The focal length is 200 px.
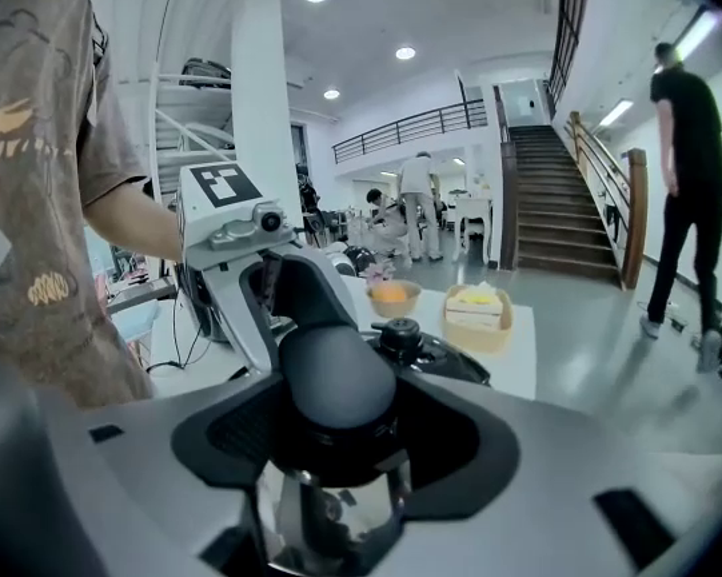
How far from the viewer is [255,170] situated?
813mm

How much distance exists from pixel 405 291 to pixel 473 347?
178 mm

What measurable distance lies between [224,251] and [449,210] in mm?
5803

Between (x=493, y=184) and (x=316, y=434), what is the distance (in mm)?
2480

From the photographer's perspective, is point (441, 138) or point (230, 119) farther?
point (441, 138)

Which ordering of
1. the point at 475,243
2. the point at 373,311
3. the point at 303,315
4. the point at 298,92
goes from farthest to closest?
1. the point at 298,92
2. the point at 475,243
3. the point at 373,311
4. the point at 303,315

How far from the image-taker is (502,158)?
1549 millimetres

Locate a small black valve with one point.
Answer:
(399,333)

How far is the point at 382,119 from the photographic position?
5482mm

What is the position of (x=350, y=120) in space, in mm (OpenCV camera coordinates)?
(-271, -6246, 6082)

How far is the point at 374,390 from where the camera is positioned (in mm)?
87

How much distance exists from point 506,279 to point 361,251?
141.7 centimetres

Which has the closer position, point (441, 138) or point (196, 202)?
point (196, 202)

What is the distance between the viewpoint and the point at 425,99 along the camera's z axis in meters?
4.544

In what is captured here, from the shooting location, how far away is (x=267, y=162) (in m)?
0.841

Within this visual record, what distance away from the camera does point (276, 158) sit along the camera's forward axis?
0.864 meters

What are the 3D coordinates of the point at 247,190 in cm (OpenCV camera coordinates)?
(-10.3, -8.9, 15.3)

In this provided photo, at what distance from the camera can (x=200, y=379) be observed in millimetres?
253
